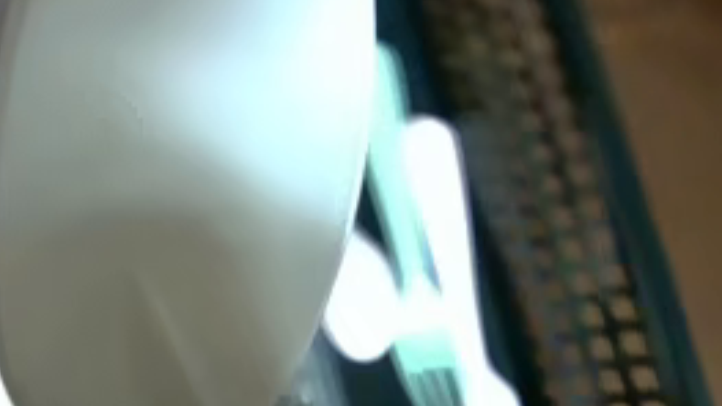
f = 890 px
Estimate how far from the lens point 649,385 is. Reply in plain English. 315 millimetres or so.
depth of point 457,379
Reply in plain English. Estimated at 355 millimetres.
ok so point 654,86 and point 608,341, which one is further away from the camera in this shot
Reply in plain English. Point 654,86 is further.
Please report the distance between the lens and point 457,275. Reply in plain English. About 364 millimetres from the camera.
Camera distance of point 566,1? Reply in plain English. About 321 millimetres from the camera.
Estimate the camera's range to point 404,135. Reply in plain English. 368 millimetres from the camera.
